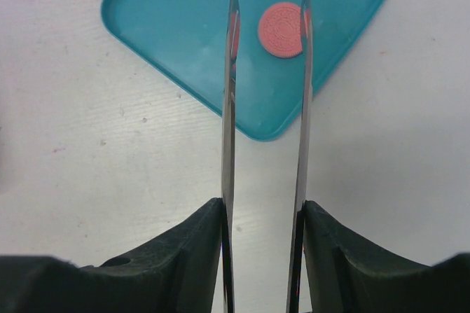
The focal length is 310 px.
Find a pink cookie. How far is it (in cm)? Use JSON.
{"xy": [281, 29], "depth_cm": 25.4}
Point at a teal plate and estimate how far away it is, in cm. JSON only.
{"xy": [183, 49], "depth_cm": 26.1}
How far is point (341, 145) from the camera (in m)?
0.27
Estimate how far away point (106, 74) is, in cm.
26.5
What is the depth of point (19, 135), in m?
0.27
